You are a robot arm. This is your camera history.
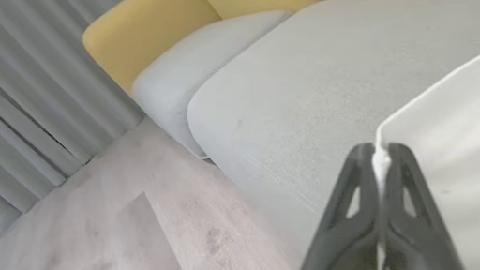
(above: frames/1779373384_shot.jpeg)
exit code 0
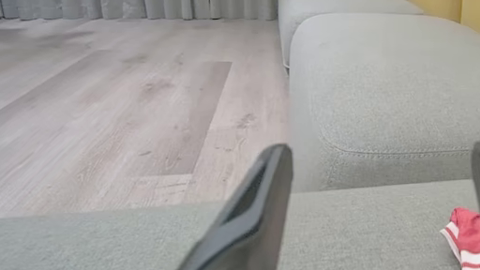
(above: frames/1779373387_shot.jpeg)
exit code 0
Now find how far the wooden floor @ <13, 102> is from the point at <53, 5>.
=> 2.04 meters.
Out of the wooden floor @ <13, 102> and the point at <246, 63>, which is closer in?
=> The wooden floor @ <13, 102>.
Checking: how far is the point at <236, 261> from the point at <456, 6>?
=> 1.69 meters.
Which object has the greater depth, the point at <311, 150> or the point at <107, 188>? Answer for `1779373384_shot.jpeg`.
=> The point at <107, 188>.
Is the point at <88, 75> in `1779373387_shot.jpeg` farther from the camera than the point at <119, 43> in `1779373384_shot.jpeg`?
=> No.
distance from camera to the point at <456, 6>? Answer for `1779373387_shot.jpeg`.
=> 1.50 meters.
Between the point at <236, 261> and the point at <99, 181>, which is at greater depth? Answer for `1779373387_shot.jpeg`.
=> The point at <99, 181>.
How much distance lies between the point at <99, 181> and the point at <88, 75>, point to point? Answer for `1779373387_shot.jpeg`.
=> 1.04 meters.
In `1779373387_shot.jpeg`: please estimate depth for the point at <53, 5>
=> 3.69 meters.
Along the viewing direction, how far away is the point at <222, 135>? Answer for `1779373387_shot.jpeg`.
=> 1.48 meters.
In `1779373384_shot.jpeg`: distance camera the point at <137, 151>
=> 2.79 meters.
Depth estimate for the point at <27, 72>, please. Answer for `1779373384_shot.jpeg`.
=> 3.24 meters.
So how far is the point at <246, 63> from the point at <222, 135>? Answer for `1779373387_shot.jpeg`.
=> 0.90 meters.
